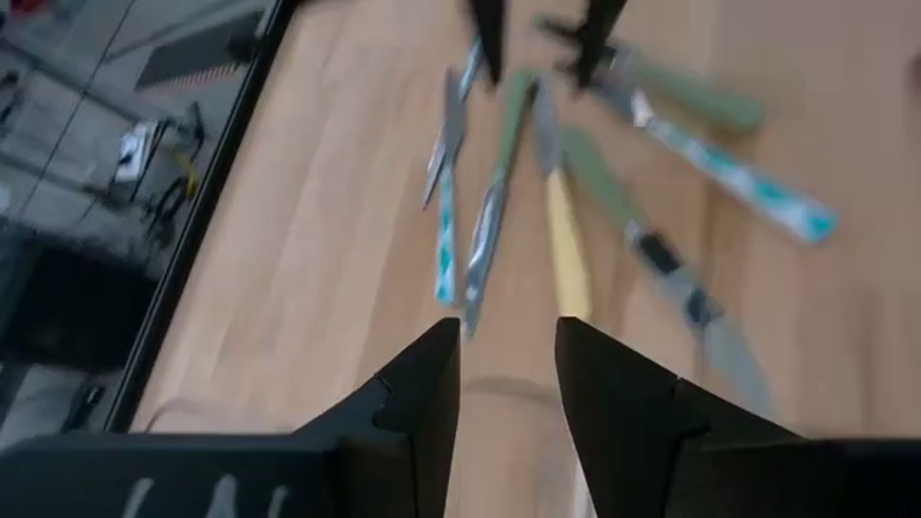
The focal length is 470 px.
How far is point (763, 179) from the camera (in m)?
0.26
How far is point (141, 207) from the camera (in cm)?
288.4
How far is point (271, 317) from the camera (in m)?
0.44
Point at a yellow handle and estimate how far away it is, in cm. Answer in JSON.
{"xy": [570, 271], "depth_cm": 29.6}
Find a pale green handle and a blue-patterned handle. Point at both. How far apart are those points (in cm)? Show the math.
Pale green handle: at (727, 108), depth ≈ 28.3 cm
Blue-patterned handle: at (797, 213), depth ≈ 24.0 cm
Difference across the image ≈ 7.0 cm
Depth difference = 28.3 − 24.0 = 4.3 cm
Total distance = √(difference across the image² + depth difference²) = √(7.0² + 4.3²) = 8.2 cm
